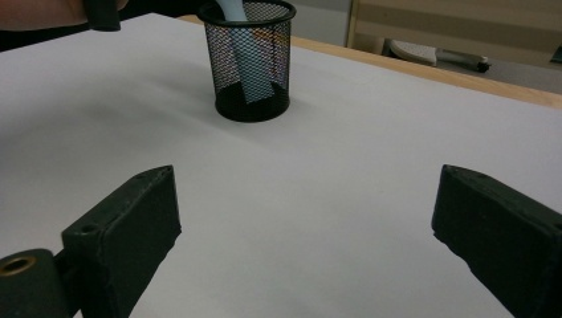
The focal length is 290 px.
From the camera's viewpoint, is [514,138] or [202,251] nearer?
[202,251]

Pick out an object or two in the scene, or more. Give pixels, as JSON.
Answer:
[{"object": "black mesh cup", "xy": [249, 62]}]

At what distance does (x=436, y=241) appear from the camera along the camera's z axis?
0.187 m

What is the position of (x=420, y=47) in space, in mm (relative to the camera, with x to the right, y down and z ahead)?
(884, -703, 1804)

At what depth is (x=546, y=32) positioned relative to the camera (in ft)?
3.411

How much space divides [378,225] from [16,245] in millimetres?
241

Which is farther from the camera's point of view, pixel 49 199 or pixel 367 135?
pixel 367 135

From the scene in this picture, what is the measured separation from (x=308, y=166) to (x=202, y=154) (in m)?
0.095

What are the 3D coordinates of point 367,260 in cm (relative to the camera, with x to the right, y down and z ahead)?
(5.4, 6.3, 17.8)

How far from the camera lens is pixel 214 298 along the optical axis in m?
0.162

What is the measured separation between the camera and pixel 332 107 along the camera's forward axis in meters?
0.317

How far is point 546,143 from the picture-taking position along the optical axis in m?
0.263

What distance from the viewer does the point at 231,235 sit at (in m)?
0.193

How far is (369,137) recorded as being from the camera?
0.275m

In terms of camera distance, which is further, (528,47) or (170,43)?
(528,47)

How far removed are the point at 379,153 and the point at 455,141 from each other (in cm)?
7.7

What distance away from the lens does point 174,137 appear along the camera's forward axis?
0.912 ft

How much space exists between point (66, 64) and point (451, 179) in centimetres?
50.8
